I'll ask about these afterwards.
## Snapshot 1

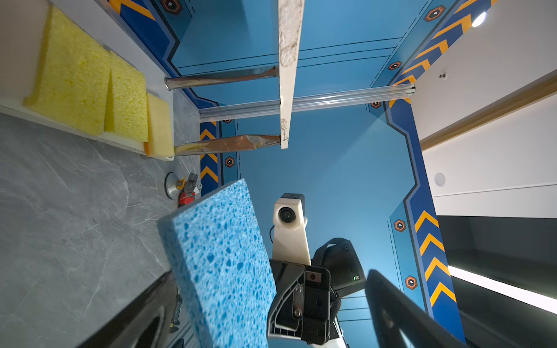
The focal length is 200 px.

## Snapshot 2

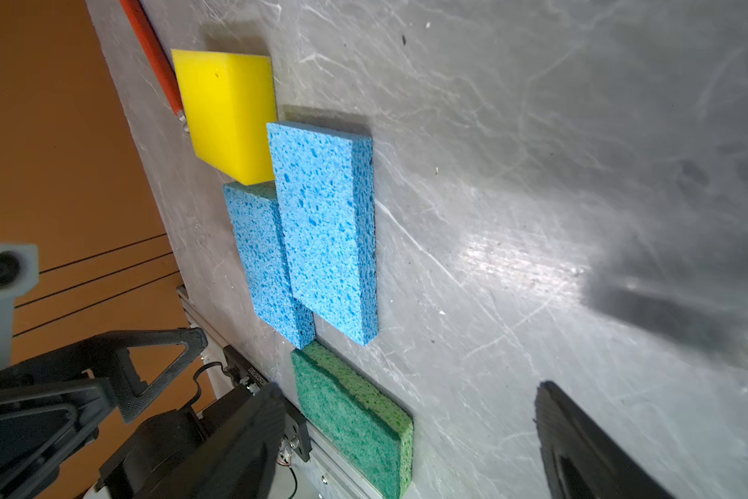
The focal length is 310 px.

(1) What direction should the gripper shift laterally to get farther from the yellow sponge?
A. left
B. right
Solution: B. right
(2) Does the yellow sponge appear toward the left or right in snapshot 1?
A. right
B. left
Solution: B. left
